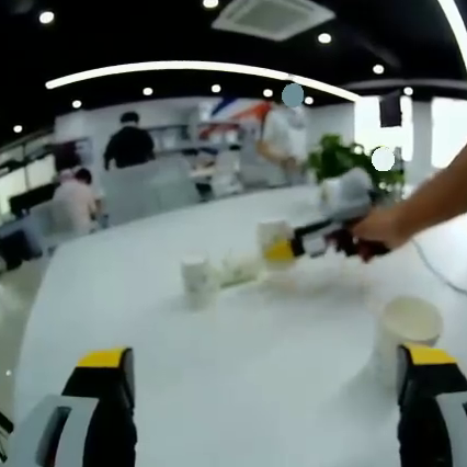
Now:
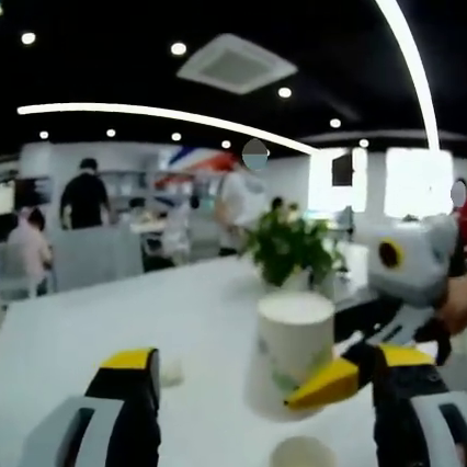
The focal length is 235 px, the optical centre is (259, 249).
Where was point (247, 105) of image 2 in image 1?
[286, 53]
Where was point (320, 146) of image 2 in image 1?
[364, 93]
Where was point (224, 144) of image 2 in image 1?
[265, 92]
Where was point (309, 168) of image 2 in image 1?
[354, 115]
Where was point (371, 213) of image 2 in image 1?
[418, 162]
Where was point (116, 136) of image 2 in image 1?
[153, 94]
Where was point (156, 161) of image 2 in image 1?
[197, 113]
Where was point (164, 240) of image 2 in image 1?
[214, 184]
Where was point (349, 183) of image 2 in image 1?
[398, 124]
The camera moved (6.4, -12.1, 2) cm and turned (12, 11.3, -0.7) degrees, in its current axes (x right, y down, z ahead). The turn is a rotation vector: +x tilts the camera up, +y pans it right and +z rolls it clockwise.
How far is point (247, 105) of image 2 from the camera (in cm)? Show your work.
Match in image 1: (286, 53)
Lens distortion: too large to triangulate
Depth ≈ 383.0 cm
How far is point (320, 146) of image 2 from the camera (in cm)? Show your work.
Match in image 1: (364, 93)
Lens distortion: too large to triangulate
Depth ≈ 599.3 cm
